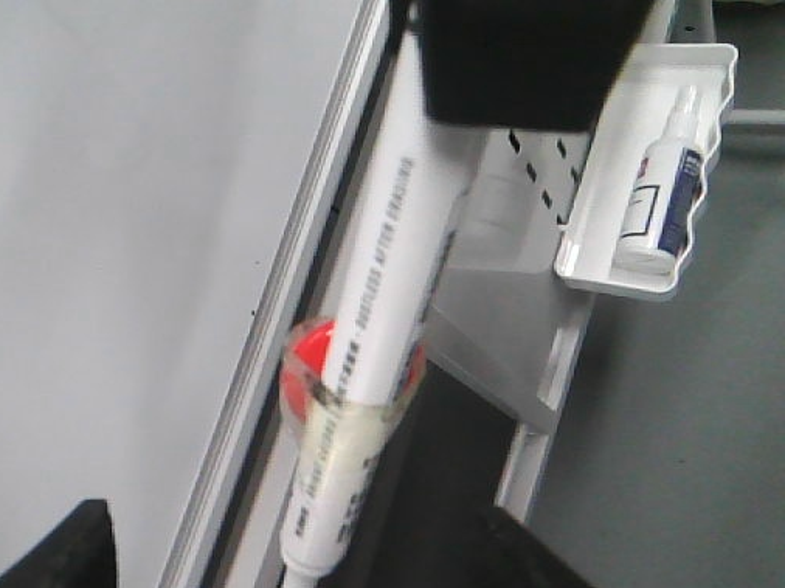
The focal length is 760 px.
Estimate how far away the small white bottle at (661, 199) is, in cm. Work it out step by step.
Actual size ~ 15.1 cm
Edge pixels: (644, 271), (690, 86)
Apparent size = sqrt((690 - 644)**2 + (271 - 86)**2) = 191 px
Distance from the camera = focal length * actual size / apparent size = 760 * 15.1 / 191 = 60.1 cm
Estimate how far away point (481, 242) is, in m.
0.47
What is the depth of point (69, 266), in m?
0.22
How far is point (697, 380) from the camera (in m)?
0.96
